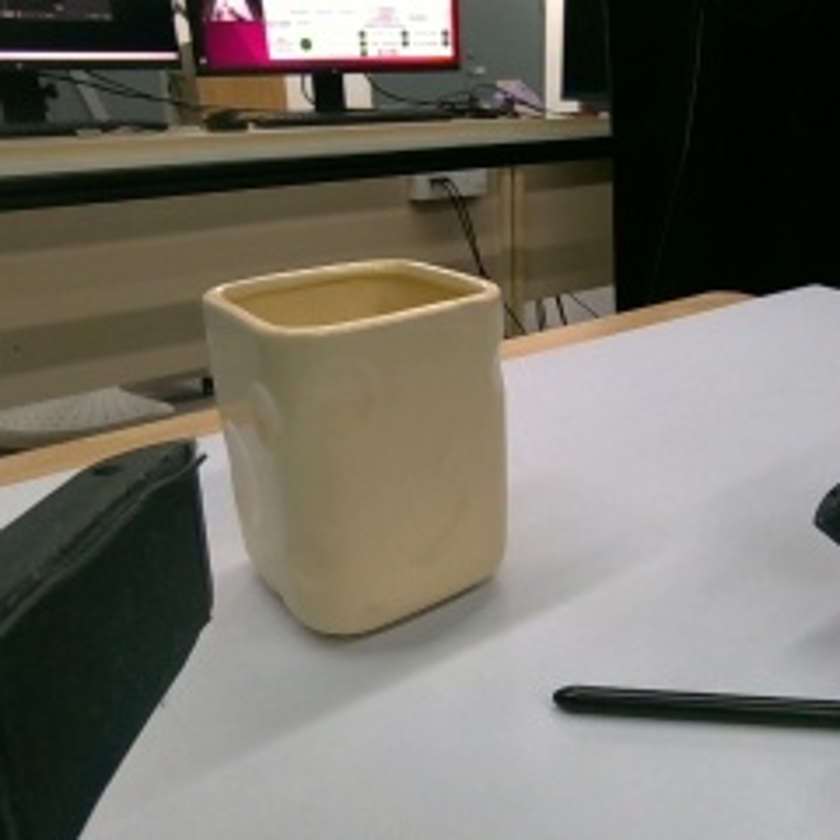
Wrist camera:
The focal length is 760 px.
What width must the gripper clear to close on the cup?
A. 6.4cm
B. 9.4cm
B. 9.4cm
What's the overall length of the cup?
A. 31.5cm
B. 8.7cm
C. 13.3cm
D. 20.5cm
C. 13.3cm
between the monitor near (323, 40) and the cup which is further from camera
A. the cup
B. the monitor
B. the monitor
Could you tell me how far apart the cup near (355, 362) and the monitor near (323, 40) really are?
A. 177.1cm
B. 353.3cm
A. 177.1cm
